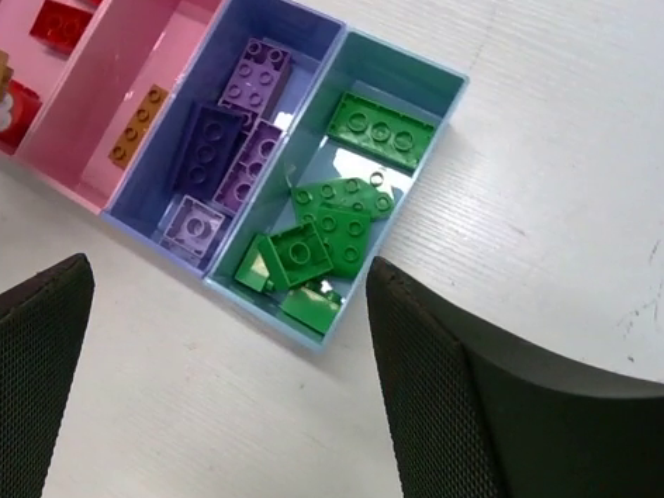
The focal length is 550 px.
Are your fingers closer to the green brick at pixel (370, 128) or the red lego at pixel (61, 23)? The green brick
